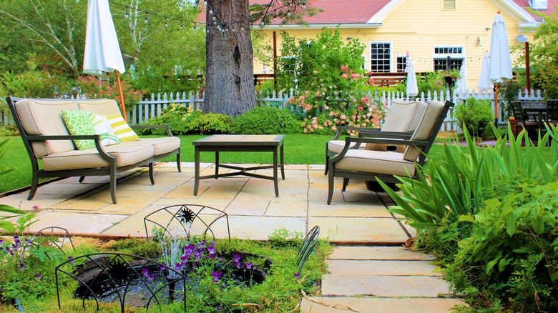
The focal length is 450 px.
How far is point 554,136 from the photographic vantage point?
2.51m

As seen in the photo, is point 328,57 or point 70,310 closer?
point 70,310

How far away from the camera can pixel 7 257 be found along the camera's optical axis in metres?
2.25

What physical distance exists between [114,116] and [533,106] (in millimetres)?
7864

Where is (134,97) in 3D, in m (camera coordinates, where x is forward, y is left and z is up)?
(12.07, 3.86, 1.57)

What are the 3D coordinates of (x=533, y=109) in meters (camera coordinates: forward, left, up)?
(8.43, -4.74, 0.87)

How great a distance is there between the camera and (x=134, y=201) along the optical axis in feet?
13.7

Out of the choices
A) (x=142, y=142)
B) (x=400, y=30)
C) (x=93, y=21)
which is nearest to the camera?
(x=142, y=142)

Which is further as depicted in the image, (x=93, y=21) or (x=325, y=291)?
(x=93, y=21)

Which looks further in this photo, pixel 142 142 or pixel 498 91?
pixel 498 91

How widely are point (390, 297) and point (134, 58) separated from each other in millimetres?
19427

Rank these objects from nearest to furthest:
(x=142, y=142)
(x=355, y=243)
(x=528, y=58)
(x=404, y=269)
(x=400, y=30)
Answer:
(x=404, y=269) < (x=355, y=243) < (x=142, y=142) < (x=528, y=58) < (x=400, y=30)

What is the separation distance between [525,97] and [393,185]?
27.2 feet

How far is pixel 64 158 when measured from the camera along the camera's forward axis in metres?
4.12

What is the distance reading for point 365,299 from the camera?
2.05m

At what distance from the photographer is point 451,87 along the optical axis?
14.2m

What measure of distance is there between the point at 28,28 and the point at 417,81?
48.3 feet

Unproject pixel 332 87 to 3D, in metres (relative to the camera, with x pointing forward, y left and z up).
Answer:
(11.06, -1.30, 1.69)

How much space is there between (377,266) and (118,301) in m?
1.36

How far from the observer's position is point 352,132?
34.4 ft

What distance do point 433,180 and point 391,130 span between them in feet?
7.48

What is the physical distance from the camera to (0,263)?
2.18 meters

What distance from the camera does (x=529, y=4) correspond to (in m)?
19.7
